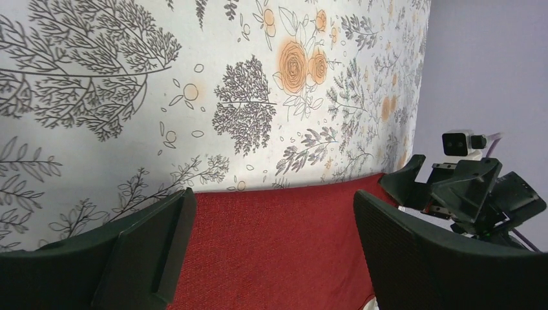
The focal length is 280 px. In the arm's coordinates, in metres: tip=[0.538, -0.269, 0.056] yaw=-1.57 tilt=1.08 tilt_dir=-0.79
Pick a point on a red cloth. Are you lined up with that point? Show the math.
Red cloth: pixel (274, 258)
Going straight down, the gripper lands at: (220, 180)
Error right in the image ≈ 0.055 m
Error up in the image ≈ -0.079 m
Image right, in the arm's axes = (cos(yaw), sin(yaw)) = (cos(-1.57), sin(-1.57)) = (0.001, -1.000)
Image up, in the arm's axes = (-sin(yaw), cos(yaw)) = (1.000, 0.001)
Move = error right × image right + error up × image up = 0.055 × (0.001, -1.000) + (-0.079) × (1.000, 0.001) = (-0.079, -0.055) m
New position = tip + move = (0.538, -0.269) + (-0.079, -0.055) = (0.459, -0.324) m
Distance to move = √((-0.079)² + (-0.055)²) = 0.096 m
Lined up (within 0.02 m)? 0.096 ≥ 0.02, so no
